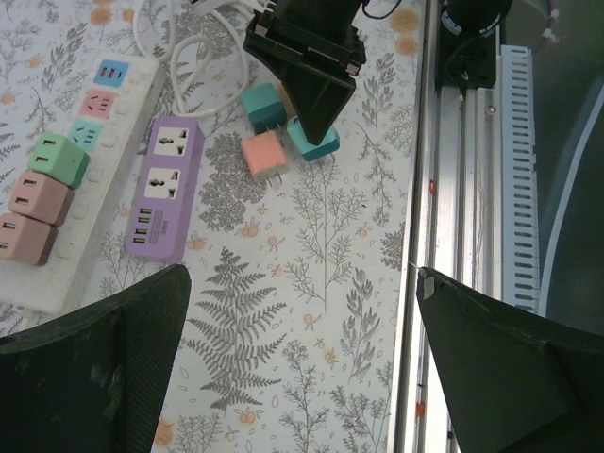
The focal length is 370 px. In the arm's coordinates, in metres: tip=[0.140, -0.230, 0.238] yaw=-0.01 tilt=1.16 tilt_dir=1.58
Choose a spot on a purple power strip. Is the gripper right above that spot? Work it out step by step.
Purple power strip: pixel (165, 189)
Going straight down, the gripper lands at: (312, 311)
Gap right in the image: about -0.152 m
Gap up in the image: about 0.121 m
Image right, in the arm's axes = (cos(yaw), sin(yaw)) = (cos(-0.01), sin(-0.01)) = (1.000, -0.010)
Image up, in the arm's axes = (-sin(yaw), cos(yaw)) = (0.010, 1.000)
Move = gap right * image right + gap up * image up = -0.152 * (1.000, -0.010) + 0.121 * (0.010, 1.000) = (-0.151, 0.123) m
Goal = tip + move = (0.140, -0.230) + (-0.151, 0.123) = (-0.011, -0.107) m
Distance to move = sqrt((-0.151)^2 + 0.123^2) = 0.195 m
Lined up (within 0.02 m)? 0.195 >= 0.02, so no
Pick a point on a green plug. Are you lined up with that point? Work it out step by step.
Green plug: pixel (57, 159)
Going straight down, the gripper lands at: (312, 311)
Gap right in the image: about -0.241 m
Gap up in the image: about 0.136 m
Image right, in the arm's axes = (cos(yaw), sin(yaw)) = (cos(-0.01), sin(-0.01)) = (1.000, -0.010)
Image up, in the arm's axes = (-sin(yaw), cos(yaw)) = (0.010, 1.000)
Move = gap right * image right + gap up * image up = -0.241 * (1.000, -0.010) + 0.136 * (0.010, 1.000) = (-0.240, 0.138) m
Goal = tip + move = (0.140, -0.230) + (-0.240, 0.138) = (-0.100, -0.092) m
Distance to move = sqrt((-0.240)^2 + 0.138^2) = 0.277 m
Lined up (within 0.02 m)? 0.277 >= 0.02, so no
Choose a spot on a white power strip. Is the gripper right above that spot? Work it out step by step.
White power strip: pixel (66, 274)
Going straight down, the gripper lands at: (312, 311)
Gap right in the image: about -0.241 m
Gap up in the image: about 0.033 m
Image right, in the arm's axes = (cos(yaw), sin(yaw)) = (cos(-0.01), sin(-0.01)) = (1.000, -0.010)
Image up, in the arm's axes = (-sin(yaw), cos(yaw)) = (0.010, 1.000)
Move = gap right * image right + gap up * image up = -0.241 * (1.000, -0.010) + 0.033 * (0.010, 1.000) = (-0.241, 0.035) m
Goal = tip + move = (0.140, -0.230) + (-0.241, 0.035) = (-0.101, -0.195) m
Distance to move = sqrt((-0.241)^2 + 0.035^2) = 0.244 m
Lined up (within 0.02 m)? 0.244 >= 0.02, so no
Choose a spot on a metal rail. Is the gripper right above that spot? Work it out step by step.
Metal rail: pixel (453, 236)
Going straight down, the gripper lands at: (312, 311)
Gap right in the image: about 0.150 m
Gap up in the image: about 0.080 m
Image right, in the arm's axes = (cos(yaw), sin(yaw)) = (cos(-0.01), sin(-0.01)) = (1.000, -0.010)
Image up, in the arm's axes = (-sin(yaw), cos(yaw)) = (0.010, 1.000)
Move = gap right * image right + gap up * image up = 0.150 * (1.000, -0.010) + 0.080 * (0.010, 1.000) = (0.151, 0.079) m
Goal = tip + move = (0.140, -0.230) + (0.151, 0.079) = (0.291, -0.151) m
Distance to move = sqrt(0.151^2 + 0.079^2) = 0.170 m
Lined up (within 0.02 m)? 0.170 >= 0.02, so no
